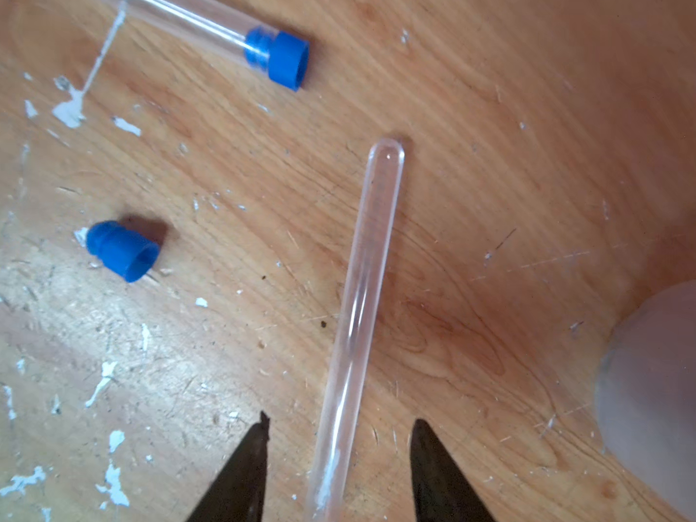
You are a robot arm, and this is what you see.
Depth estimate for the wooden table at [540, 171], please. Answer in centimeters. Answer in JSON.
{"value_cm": 13.8}
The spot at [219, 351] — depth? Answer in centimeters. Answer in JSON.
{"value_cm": 13.6}
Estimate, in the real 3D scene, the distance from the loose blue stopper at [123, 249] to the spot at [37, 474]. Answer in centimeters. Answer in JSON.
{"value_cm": 10.3}
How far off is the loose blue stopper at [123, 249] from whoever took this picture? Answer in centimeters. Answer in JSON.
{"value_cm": 11.6}
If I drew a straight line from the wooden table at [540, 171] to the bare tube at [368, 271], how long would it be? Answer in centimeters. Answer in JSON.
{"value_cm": 8.2}
